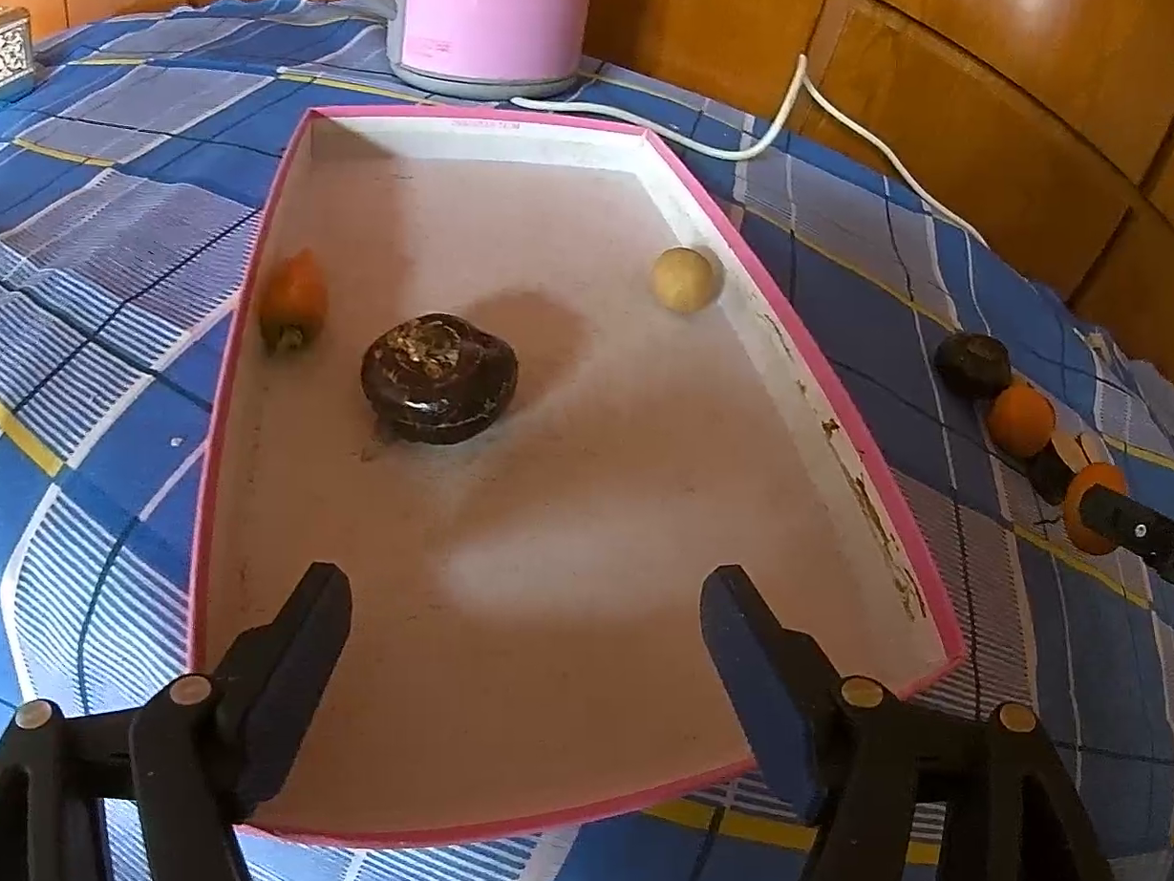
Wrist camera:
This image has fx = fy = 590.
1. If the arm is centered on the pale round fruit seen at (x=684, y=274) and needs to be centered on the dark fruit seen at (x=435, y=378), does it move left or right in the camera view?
left
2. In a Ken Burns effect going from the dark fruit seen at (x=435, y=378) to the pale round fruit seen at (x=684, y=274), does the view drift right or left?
right
